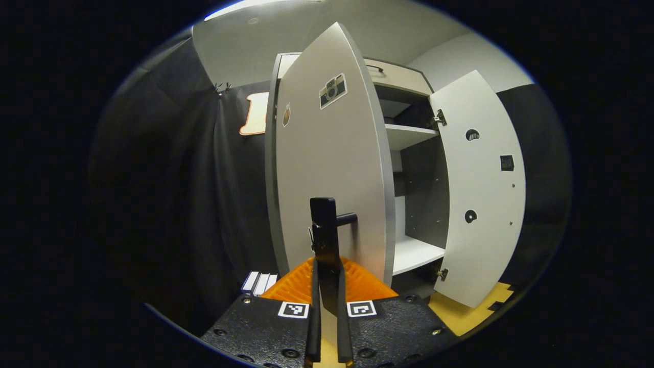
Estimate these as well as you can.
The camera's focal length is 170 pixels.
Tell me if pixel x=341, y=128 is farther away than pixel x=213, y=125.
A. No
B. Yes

A

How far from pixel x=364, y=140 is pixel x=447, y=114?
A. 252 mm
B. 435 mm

B

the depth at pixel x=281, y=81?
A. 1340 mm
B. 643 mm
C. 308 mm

C

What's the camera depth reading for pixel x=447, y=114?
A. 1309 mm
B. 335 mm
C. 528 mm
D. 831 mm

B

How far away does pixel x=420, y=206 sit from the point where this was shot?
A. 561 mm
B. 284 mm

A

